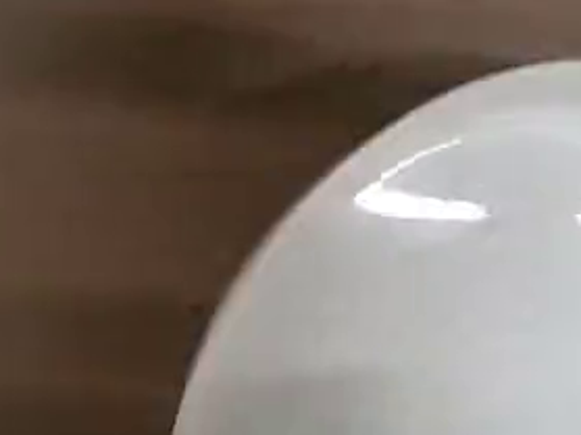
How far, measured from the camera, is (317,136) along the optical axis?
0.251m

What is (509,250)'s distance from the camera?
18.3cm

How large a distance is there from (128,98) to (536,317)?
0.131 meters

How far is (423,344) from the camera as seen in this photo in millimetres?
181

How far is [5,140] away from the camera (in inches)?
9.51

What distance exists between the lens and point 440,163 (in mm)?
170

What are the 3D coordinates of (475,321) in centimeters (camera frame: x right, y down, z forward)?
(4.1, 2.4, 18.5)

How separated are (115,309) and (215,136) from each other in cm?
6.8

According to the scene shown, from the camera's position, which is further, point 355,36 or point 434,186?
point 355,36

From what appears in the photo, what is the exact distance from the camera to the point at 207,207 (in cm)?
25.5

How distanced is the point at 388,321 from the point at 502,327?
3.0 cm

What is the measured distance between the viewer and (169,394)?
278 millimetres

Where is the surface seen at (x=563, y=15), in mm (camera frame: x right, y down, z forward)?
(79, -59, 245)

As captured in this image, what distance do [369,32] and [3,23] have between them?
0.107 metres

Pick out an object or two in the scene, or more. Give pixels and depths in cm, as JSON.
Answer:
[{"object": "white plate", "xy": [527, 371], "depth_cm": 19.3}]

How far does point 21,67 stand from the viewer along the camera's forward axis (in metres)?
0.234

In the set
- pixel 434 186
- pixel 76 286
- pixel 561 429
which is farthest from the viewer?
pixel 76 286

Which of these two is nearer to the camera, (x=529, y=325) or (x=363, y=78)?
(x=529, y=325)
